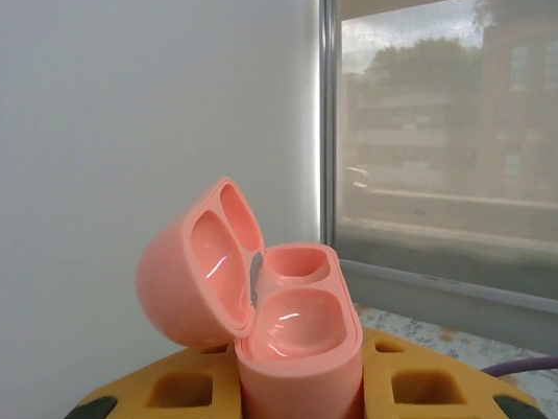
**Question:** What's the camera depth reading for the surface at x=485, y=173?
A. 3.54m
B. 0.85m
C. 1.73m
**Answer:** B

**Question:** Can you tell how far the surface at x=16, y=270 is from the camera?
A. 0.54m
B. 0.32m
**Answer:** A

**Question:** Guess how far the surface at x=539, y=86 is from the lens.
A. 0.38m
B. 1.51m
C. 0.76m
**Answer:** C

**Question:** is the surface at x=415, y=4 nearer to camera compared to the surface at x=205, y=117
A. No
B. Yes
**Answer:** A

